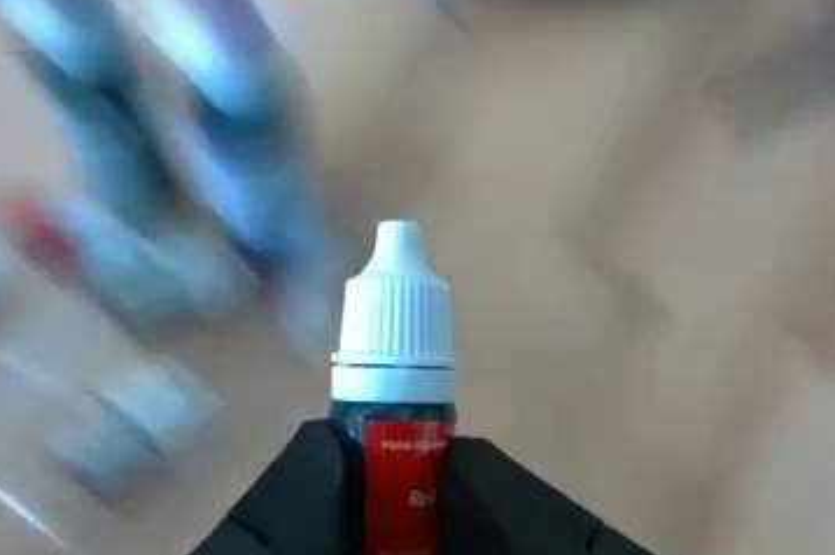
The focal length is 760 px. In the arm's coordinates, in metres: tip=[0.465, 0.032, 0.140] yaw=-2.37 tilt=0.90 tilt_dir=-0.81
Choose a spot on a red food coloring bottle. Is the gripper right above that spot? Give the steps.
Red food coloring bottle: at (393, 427)
Where the gripper would land: (400, 460)
Gap right in the image: about -0.002 m
Gap up in the image: about -0.002 m
Image right, in the arm's axes = (cos(yaw), sin(yaw)) = (cos(-2.37), sin(-2.37)) = (-0.717, -0.697)
Image up, in the arm's axes = (-sin(yaw), cos(yaw)) = (0.697, -0.717)
Move = gap right * image right + gap up * image up = -0.002 * (-0.717, -0.697) + (-0.002) * (0.697, -0.717) = (0.000, 0.003) m
Target = tip + move = (0.465, 0.032) + (0.000, 0.003) = (0.465, 0.035) m
Length of the move = sqrt(0.000^2 + 0.003^2) = 0.003 m
Lined up (within 0.02 m)? 0.003 < 0.02, so yes
